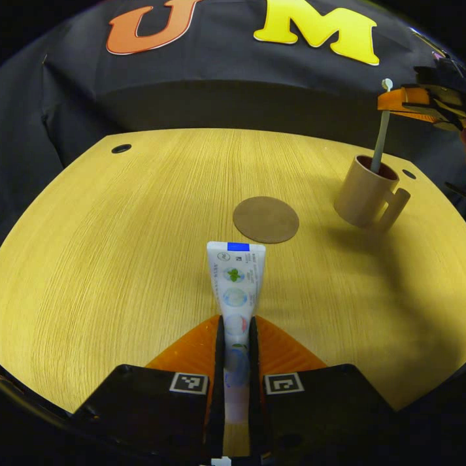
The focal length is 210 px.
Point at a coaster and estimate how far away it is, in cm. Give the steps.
Position in the image: (266, 221)
Opposite edges: (233, 219), (298, 219)
Size in the image = 298 - 233 = 65 px
True size ~ 8.8 cm
Distance from the camera = focal length * true size / size in the image = 210 * 8.8 / 65 = 28.4 cm
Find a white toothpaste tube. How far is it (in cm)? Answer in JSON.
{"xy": [234, 259], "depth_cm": 14.1}
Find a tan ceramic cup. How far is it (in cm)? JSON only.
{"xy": [368, 187], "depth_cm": 22.9}
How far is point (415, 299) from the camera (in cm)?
19.9
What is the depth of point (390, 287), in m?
0.212
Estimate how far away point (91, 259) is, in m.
0.209
